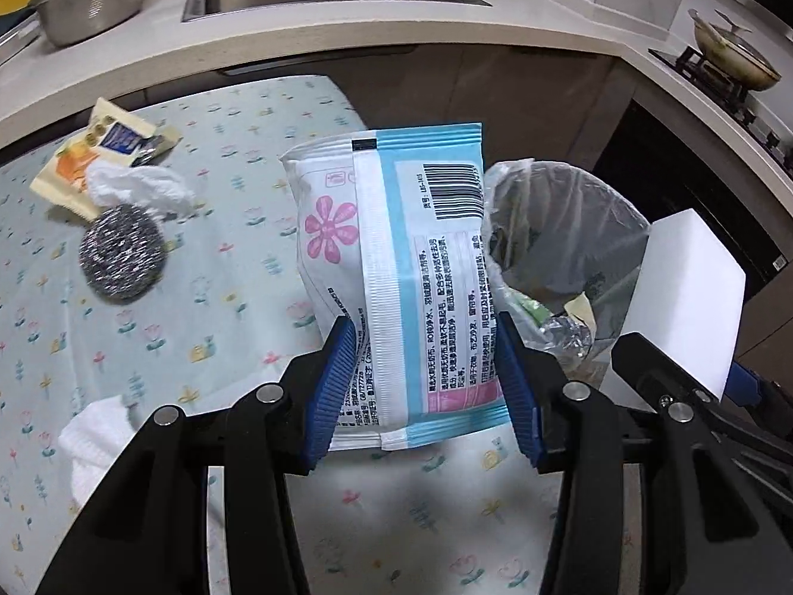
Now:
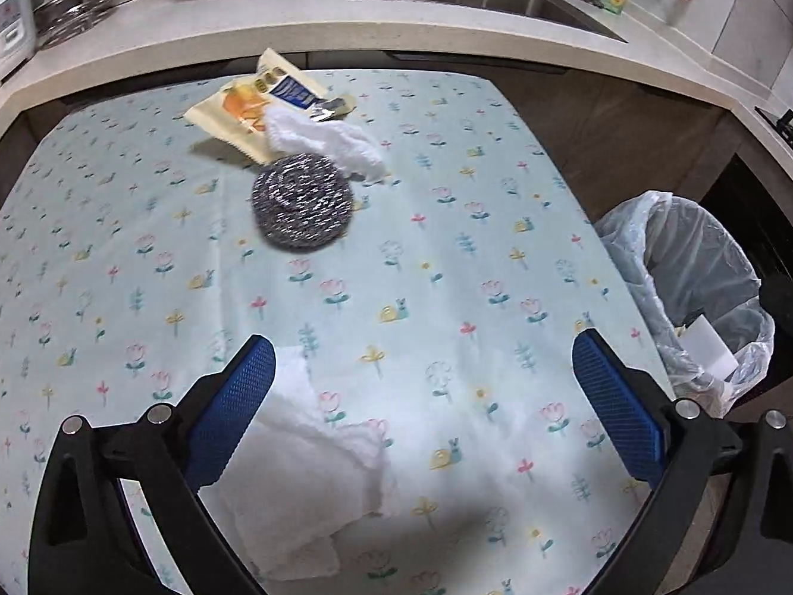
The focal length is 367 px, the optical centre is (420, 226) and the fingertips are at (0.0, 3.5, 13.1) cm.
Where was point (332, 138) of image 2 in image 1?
[137, 185]
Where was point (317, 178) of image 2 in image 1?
[123, 230]
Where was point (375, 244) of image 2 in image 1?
[187, 283]
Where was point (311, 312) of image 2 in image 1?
[137, 360]
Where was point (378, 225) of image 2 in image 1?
[190, 262]
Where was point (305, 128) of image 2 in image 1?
[114, 181]
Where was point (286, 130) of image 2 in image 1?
[101, 186]
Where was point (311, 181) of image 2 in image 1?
[117, 235]
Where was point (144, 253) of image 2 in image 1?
[19, 325]
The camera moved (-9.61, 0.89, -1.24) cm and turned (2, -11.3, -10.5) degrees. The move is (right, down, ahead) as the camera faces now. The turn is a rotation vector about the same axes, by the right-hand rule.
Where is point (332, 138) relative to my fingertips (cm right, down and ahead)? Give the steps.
Match in image 1: (137, 185)
Lens distortion: too large to triangulate
Estimated depth ~ 27.2 cm
Right of the camera ~ -6.8 cm
Down from the camera ~ -6.8 cm
Offset = (right, down, depth) - fingertips = (-6.8, -6.8, 27.2) - (0.0, 3.5, 13.1) = (-6.8, -10.3, 14.1) cm
Would closing now pinch that exact spot? no
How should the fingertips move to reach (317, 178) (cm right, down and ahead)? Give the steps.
Match in image 1: (123, 230)
Lens distortion: too large to triangulate
Estimated depth ~ 25.4 cm
Right of the camera ~ -7.4 cm
Down from the camera ~ -3.5 cm
Offset = (right, down, depth) - fingertips = (-7.4, -3.5, 25.4) - (0.0, 3.5, 13.1) = (-7.4, -7.0, 12.3) cm
Would closing now pinch that exact spot? no
